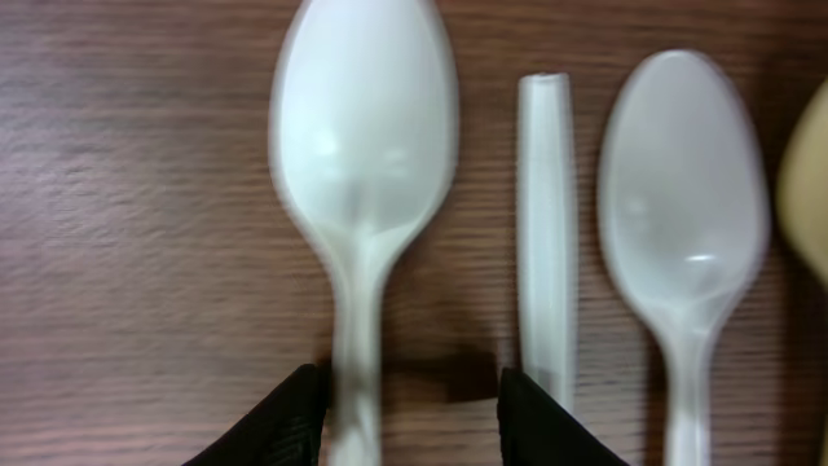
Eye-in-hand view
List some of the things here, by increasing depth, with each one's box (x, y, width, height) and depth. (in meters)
- white plastic spoon: [270, 0, 188, 466]; 0.085 m
- beige wooden spoon: [778, 82, 50, 204]; 0.090 m
- white plastic stick: [518, 74, 59, 338]; 0.095 m
- white plastic spoon: [599, 50, 169, 416]; 0.097 m

